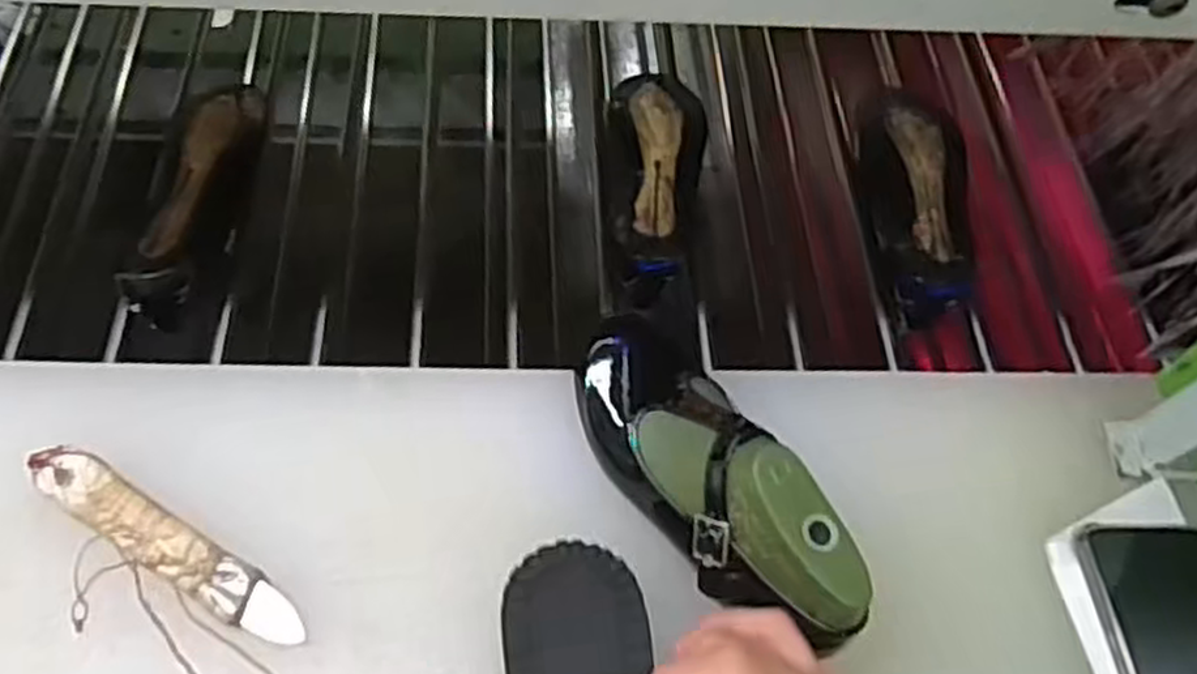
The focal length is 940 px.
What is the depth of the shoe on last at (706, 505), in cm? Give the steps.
Endpoints: (599, 331), (851, 640)
True span ~ 20.6 cm
Span in pixels = sqrt((851 - 599)**2 + (640 - 331)**2) = 399 px
Distance = focal length * true span / span in pixels = 940 * 20.6 / 399 = 48.5 cm
